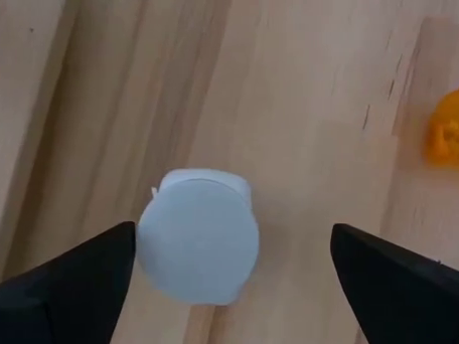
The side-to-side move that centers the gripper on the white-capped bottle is 0.5 in left.
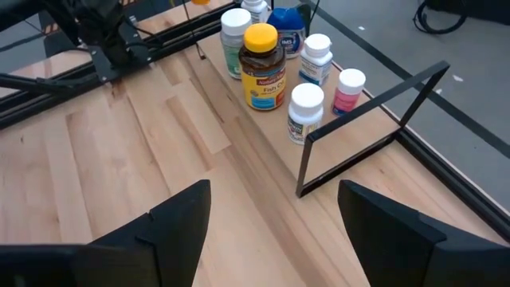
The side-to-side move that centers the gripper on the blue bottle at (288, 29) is 2.0 in right.
